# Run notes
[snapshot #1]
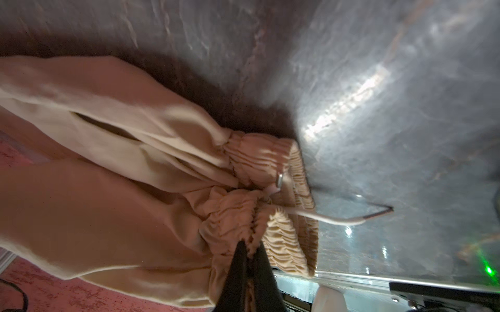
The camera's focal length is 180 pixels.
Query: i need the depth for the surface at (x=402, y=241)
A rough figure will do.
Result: 15 cm
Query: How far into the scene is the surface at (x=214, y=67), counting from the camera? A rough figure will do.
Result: 9 cm
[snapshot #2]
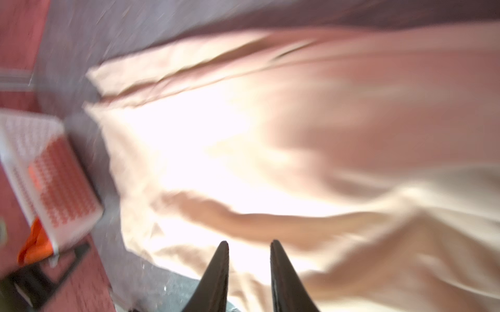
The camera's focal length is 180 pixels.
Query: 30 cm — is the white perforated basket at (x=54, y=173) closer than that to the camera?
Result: no
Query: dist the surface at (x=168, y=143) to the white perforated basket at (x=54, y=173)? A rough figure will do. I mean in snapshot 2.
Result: 41 cm
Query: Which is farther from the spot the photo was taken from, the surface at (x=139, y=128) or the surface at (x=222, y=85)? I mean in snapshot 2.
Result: the surface at (x=139, y=128)
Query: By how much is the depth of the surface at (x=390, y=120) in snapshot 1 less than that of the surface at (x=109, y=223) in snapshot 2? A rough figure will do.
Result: 39 cm
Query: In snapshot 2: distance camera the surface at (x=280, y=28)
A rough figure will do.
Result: 13 cm
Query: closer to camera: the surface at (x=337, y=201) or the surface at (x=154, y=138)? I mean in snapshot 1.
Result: the surface at (x=154, y=138)
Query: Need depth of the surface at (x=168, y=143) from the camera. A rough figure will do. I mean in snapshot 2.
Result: 21 cm
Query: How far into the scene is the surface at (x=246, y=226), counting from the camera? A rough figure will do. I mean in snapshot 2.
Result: 15 cm
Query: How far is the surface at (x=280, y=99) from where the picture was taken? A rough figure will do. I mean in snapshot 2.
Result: 12 cm
